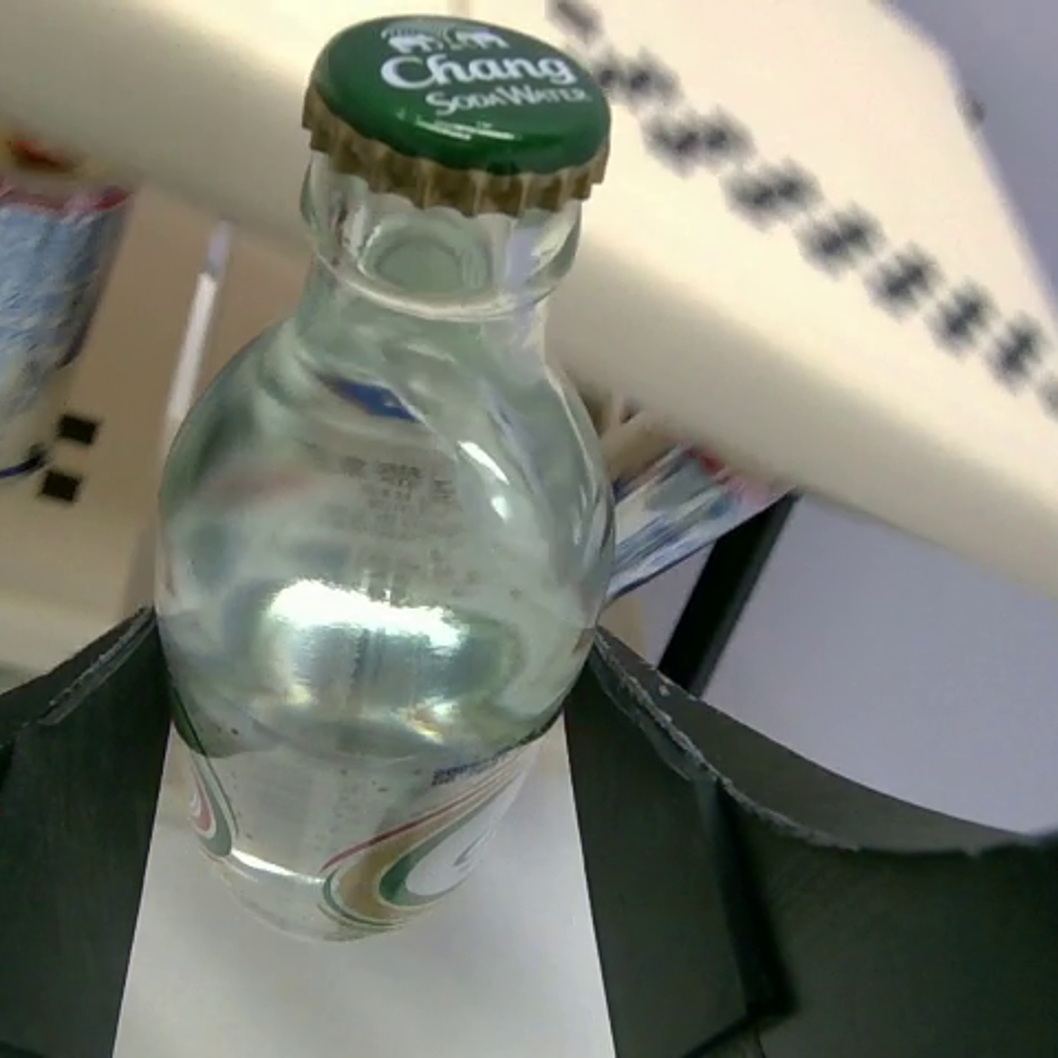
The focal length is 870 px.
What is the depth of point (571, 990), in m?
0.57
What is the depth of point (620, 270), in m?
0.14
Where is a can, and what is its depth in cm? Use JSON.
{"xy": [7, 221], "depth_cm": 18.8}
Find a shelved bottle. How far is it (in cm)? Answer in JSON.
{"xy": [384, 560], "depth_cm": 9.7}
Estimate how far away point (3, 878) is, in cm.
7.9
